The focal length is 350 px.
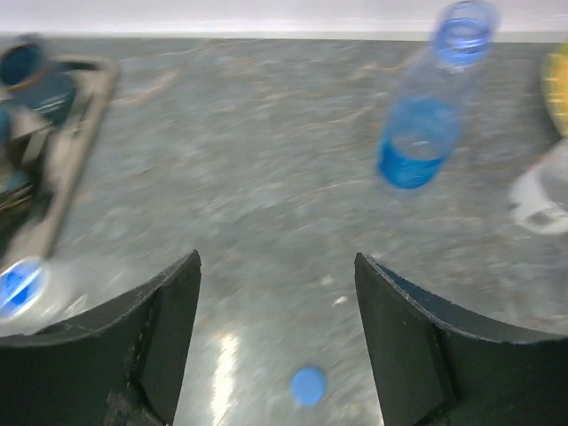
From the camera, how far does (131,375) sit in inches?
3.19

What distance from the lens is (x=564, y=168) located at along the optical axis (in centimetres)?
25.7

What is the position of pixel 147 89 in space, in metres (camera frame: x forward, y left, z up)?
(0.491, 0.191, 0.177)

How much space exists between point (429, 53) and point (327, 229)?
0.214 metres

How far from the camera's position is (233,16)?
0.497 m

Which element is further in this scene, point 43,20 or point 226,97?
point 43,20

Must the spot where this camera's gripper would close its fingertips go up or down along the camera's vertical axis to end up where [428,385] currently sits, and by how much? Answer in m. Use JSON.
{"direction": "down", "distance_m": 0.018}

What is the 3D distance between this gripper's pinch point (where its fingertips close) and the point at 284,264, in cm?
24.0

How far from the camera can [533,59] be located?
43.1cm

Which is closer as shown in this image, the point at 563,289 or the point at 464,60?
the point at 464,60

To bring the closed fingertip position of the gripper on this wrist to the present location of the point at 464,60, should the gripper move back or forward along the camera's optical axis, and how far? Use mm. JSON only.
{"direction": "forward", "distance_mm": 61}

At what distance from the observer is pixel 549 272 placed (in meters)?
0.350

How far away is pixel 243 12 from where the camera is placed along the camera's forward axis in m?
0.490

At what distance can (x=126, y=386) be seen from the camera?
79 millimetres

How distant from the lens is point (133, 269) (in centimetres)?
40.6

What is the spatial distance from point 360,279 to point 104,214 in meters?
0.392

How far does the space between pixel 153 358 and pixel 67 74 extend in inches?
20.74

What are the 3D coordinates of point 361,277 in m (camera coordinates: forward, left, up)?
(0.137, -0.031, -0.025)

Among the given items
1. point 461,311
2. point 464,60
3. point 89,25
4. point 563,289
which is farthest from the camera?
point 89,25

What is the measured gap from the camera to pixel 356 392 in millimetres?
337

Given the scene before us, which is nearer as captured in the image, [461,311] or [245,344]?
[461,311]

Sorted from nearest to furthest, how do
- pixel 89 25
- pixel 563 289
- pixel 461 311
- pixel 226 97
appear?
1. pixel 461 311
2. pixel 563 289
3. pixel 226 97
4. pixel 89 25

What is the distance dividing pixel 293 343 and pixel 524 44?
1.531 feet

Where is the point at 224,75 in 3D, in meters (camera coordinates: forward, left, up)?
(0.482, 0.081, 0.192)

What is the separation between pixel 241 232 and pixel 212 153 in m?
0.114

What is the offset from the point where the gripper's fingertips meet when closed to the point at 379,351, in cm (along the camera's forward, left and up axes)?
(-3.4, -3.4, -2.5)

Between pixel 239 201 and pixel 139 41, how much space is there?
0.316 meters
